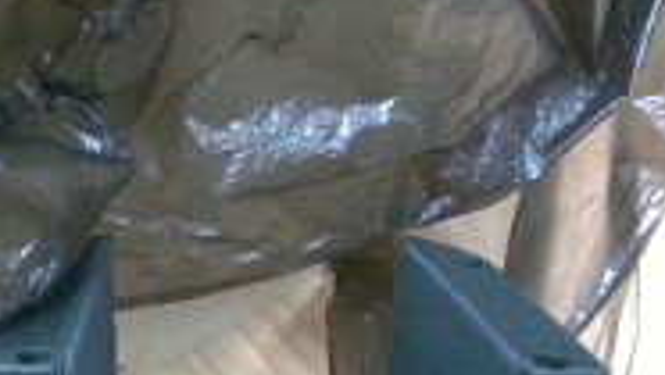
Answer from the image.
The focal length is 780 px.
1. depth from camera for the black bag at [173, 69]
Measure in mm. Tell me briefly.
Close to 84 mm.
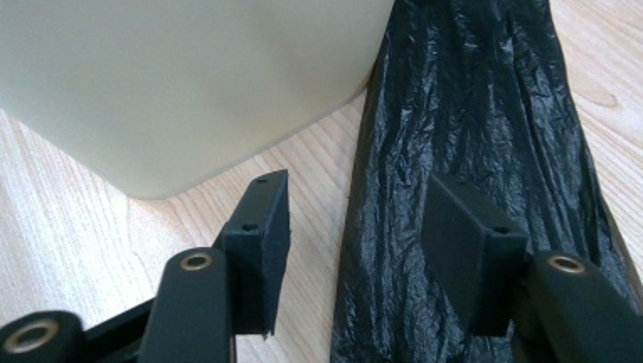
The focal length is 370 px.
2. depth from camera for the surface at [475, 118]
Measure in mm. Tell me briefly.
Close to 172 mm.
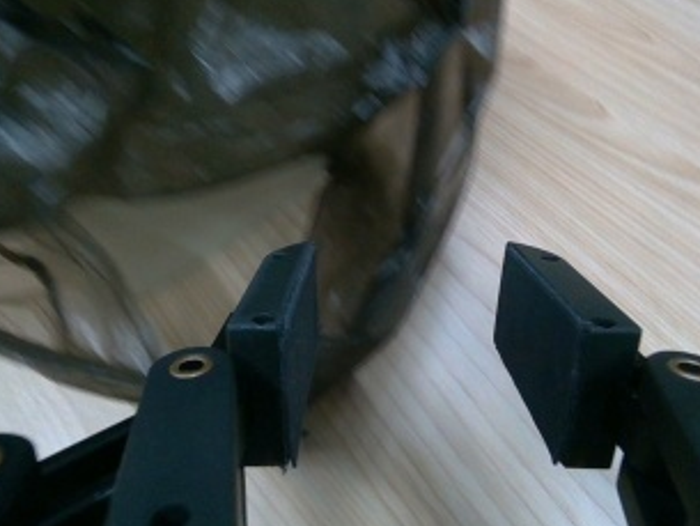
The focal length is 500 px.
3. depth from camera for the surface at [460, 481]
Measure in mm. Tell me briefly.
Close to 141 mm.
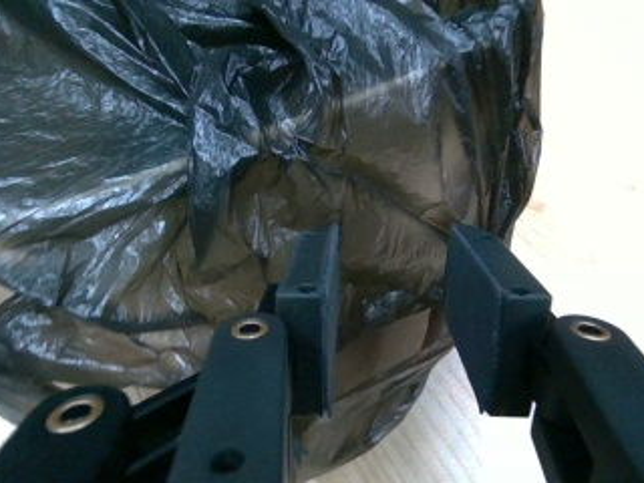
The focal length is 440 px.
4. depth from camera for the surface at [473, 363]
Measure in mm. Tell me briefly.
Close to 85 mm.
